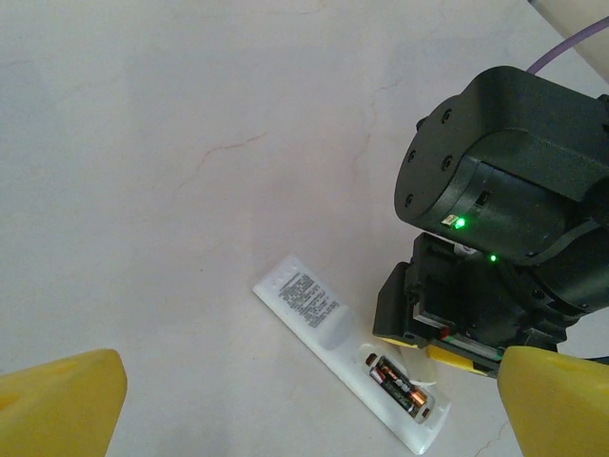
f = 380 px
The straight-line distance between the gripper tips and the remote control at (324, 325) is 8 in.
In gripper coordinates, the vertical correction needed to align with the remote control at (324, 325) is 5 in down.
